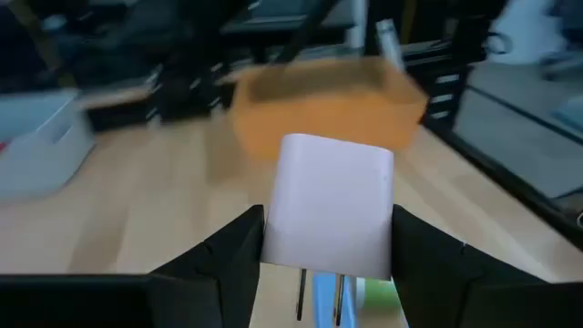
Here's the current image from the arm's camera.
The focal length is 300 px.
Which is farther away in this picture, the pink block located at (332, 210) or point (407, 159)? Point (407, 159) is more distant.
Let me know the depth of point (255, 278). I'd estimate 93 mm.
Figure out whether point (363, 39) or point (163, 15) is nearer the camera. It looks like point (163, 15) is nearer.
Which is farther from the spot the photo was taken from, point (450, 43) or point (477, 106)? I think point (477, 106).
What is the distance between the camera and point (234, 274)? Estimated at 71 mm.
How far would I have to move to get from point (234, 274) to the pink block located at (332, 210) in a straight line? approx 37 mm
